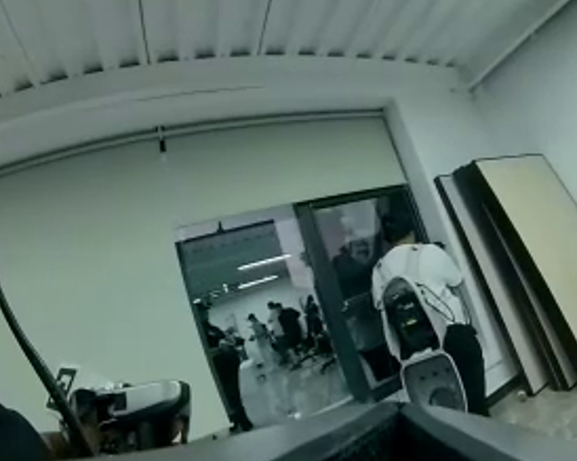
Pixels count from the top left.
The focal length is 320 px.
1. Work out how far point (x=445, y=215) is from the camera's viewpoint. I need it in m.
2.265 m
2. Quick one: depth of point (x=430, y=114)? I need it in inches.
101.5 in
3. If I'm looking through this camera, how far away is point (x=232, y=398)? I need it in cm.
201.2 cm
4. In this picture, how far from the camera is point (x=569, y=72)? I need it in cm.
179.4 cm
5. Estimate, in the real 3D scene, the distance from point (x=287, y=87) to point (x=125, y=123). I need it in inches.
44.8 in
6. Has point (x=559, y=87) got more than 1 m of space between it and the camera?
yep
